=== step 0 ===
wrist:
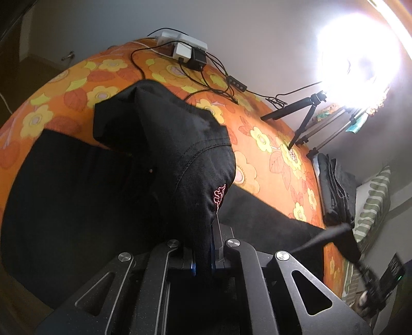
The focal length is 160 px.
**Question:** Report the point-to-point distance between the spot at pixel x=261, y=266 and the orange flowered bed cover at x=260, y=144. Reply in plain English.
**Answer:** My estimate is 12.7 inches.

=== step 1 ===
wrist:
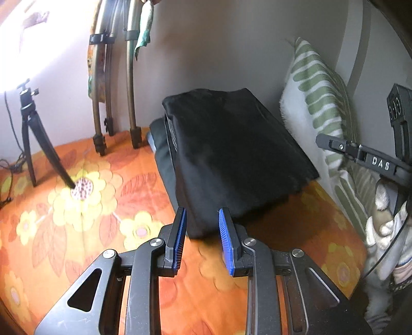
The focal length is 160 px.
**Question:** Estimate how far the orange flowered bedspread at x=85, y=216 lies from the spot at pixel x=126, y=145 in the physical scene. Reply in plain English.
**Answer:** Just about 7.6 inches.

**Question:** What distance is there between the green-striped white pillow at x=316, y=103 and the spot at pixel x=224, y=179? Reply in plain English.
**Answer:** They're about 19.9 inches apart.

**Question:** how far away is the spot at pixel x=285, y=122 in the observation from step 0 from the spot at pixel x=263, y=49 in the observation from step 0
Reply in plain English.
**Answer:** 11.6 inches or so.

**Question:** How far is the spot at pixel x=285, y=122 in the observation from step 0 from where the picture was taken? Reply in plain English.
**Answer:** Estimated at 21.4 inches.

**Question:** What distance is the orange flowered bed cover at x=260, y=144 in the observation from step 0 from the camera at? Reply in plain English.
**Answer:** 13.8 inches or so.

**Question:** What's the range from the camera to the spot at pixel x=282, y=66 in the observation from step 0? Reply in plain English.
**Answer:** The camera is 14.8 inches from the spot at pixel x=282, y=66 in the observation from step 0.

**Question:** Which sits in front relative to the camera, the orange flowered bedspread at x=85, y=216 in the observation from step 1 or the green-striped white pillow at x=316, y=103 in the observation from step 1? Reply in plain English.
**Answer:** The orange flowered bedspread is closer.

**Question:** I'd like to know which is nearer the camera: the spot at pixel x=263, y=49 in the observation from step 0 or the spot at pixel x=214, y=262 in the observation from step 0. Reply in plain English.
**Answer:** The spot at pixel x=214, y=262 in the observation from step 0 is closer.

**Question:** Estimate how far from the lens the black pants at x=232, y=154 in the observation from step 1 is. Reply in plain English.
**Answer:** Around 7.1 inches.

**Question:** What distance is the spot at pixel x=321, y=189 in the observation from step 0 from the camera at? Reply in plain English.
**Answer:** The spot at pixel x=321, y=189 in the observation from step 0 sits about 16.7 inches away.

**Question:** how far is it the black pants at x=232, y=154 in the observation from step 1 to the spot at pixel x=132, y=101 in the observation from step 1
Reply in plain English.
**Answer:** Straight line: 8.9 inches.

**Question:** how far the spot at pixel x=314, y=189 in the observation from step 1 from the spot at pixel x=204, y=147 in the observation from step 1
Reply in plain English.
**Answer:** Around 14.8 inches.

